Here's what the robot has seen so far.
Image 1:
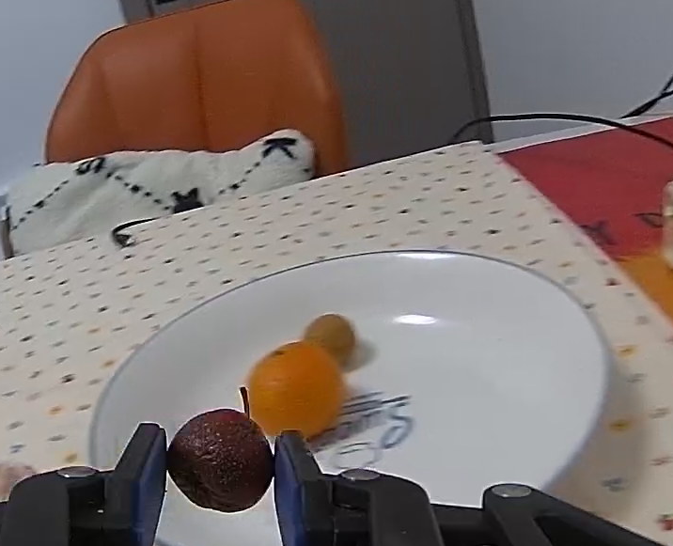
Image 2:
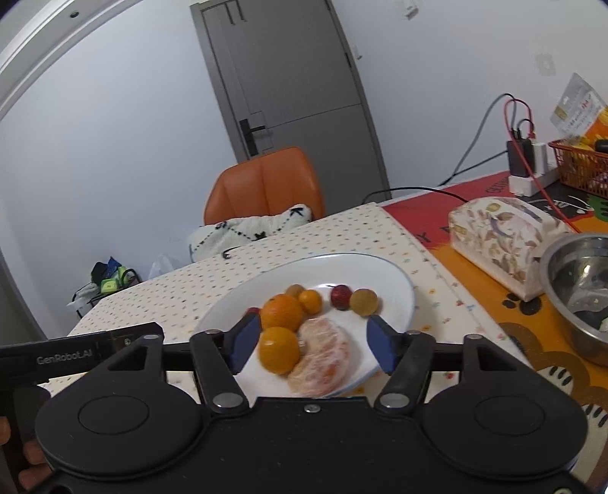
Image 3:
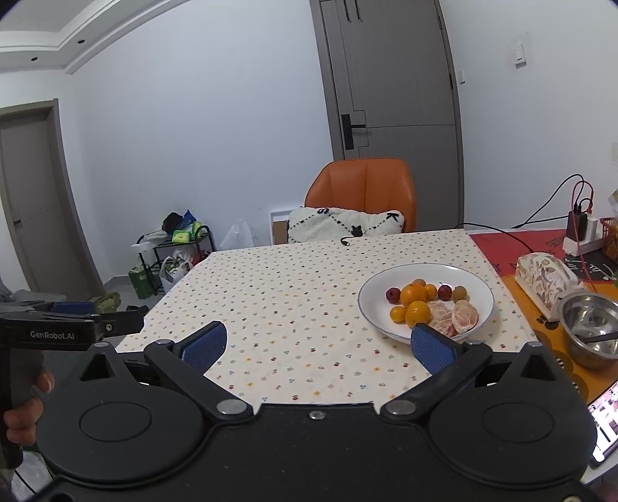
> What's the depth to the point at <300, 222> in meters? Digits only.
1.127
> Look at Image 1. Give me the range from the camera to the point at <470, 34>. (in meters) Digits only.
1.766
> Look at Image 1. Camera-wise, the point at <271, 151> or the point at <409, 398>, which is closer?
point at <409, 398>
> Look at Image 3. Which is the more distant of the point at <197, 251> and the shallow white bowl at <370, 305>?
point at <197, 251>
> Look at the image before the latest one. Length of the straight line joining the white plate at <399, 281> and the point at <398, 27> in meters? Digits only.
1.180
